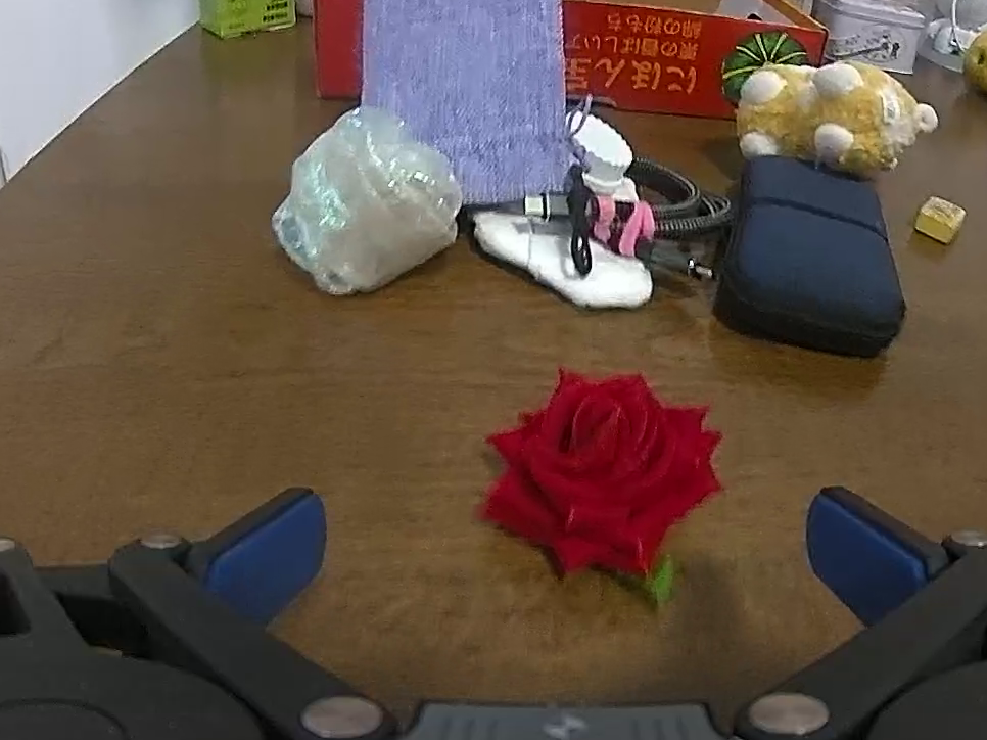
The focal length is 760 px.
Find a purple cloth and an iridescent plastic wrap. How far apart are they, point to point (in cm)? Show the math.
Purple cloth: pixel (461, 1), depth ≈ 31.5 cm
Iridescent plastic wrap: pixel (370, 204), depth ≈ 25.7 cm
Gap across the image ≈ 10.1 cm
Depth gap = 31.5 - 25.7 = 5.8 cm
Straight-line distance = √(gap across the image² + depth gap²) = √(10.1² + 5.8²) = 11.6 cm
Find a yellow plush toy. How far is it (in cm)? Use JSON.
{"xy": [847, 117], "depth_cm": 33.1}
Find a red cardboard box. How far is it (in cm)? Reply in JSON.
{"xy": [654, 34], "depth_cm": 44.4}
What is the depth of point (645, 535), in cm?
17.6
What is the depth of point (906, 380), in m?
0.265
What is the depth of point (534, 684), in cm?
15.9
